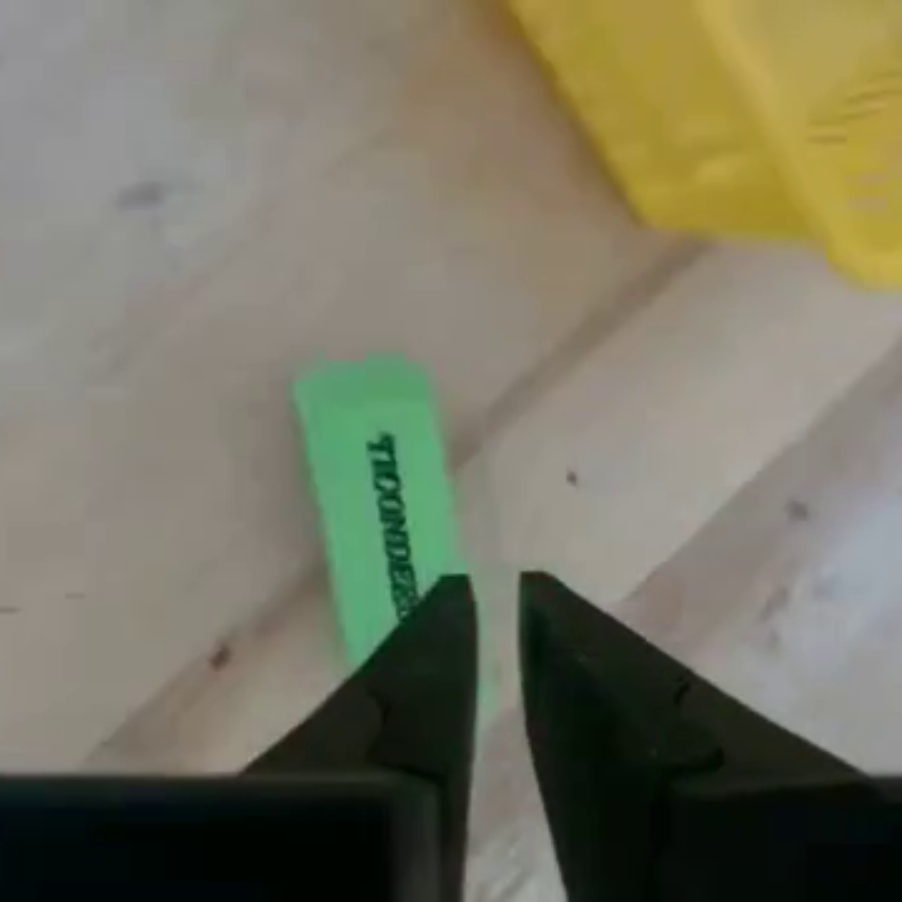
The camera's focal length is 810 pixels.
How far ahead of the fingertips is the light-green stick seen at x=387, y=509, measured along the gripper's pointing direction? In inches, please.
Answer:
0.9
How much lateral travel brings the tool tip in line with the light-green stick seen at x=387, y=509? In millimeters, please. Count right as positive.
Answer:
-14
